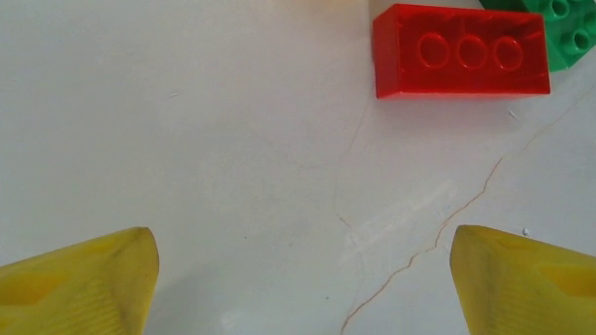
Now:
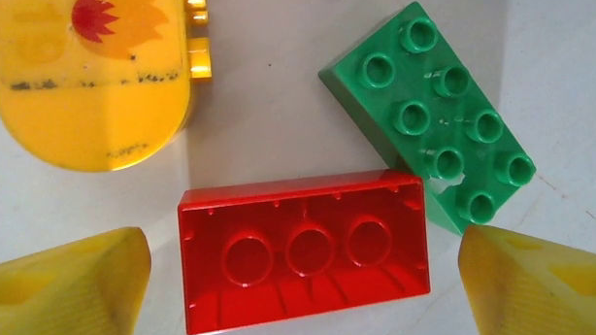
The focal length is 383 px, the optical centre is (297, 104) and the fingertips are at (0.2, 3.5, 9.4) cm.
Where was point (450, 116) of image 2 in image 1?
out of view
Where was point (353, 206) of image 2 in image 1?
[496, 29]
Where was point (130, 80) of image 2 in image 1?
out of view
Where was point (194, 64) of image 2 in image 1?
out of view
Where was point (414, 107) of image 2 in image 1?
out of view
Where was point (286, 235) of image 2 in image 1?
[456, 40]
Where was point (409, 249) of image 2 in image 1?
[534, 62]
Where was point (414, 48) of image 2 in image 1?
out of view
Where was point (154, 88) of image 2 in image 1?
out of view
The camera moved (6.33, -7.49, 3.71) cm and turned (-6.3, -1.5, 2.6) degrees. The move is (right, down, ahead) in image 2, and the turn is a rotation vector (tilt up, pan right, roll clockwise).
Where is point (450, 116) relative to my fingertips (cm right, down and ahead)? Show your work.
Same point in image 1: out of view, so can't triangulate
Depth by eye ≈ 10.8 cm
Right of the camera = (x − centre x) × depth / focal length = (450 − 297) × 10.8 / 383 = 4.3 cm
Down from the camera = (y − centre y) × depth / focal length = (116 − 104) × 10.8 / 383 = 0.3 cm
Offset = (right, down, depth) − fingertips = (4.3, 0.3, 10.8) − (0.2, 3.5, 9.4) = (4.1, -3.2, 1.4) cm
Between the fingers? no
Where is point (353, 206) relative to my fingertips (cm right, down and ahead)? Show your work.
Same point in image 1: (496, 29)
Lens distortion: small
With the camera's turn undone = (496, 29) rotated by (6.3, 1.5, -2.6) degrees = (510, -27)
Shift in y = -27 − 206 = -233 px
Pixels from centre = -27 − 104 = -131 px
Depth = (focal length × move down − pixels from centre × move ahead) / shift = (383 × (-7.49) − (-131) × 3.71) / (-233) = (-2868.67 − (-486.01)) / (-233) = -2382.66 / (-233) = 10.2 cm
Right of the camera = (x − centre x) × depth / focal length = (353 − 297) × 10.2 / 383 = 1.5 cm
Down from the camera = (y − centre y) × depth / focal length = (206 − 104) × 10.2 / 383 = 2.7 cm
Offset = (right, down, depth) − fingertips = (1.5, 2.7, 10.2) − (0.2, 3.5, 9.4) = (1.3, -0.8, 0.8) cm
Between the fingers? maybe
